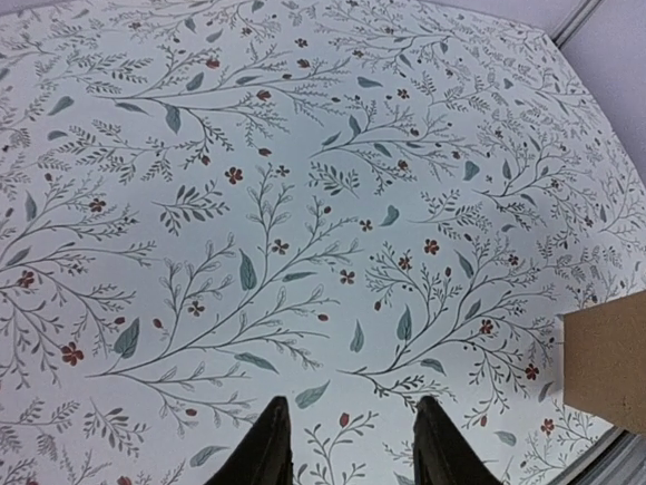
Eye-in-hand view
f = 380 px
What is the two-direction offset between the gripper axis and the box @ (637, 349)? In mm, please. right by 213, then down by 94
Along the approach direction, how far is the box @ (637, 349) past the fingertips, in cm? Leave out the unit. 9.6
